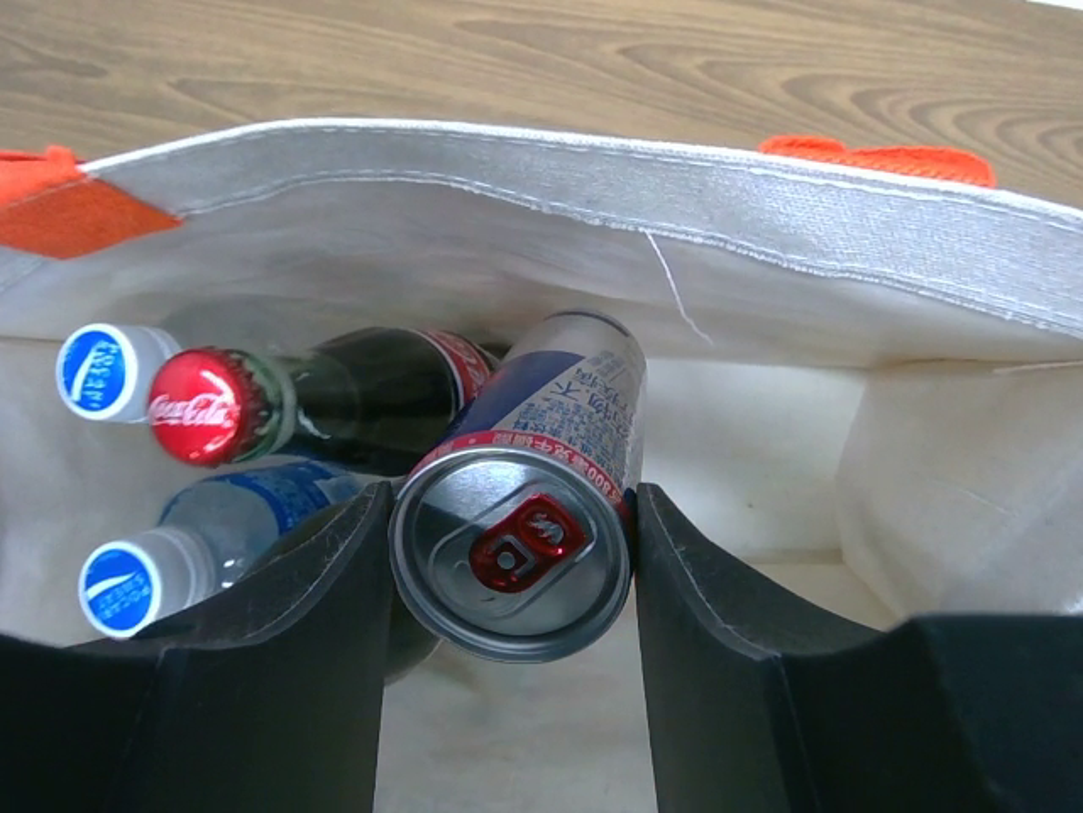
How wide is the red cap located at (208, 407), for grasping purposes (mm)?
It's about 27 millimeters across.
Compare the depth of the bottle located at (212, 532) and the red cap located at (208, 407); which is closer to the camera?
Should be the red cap.
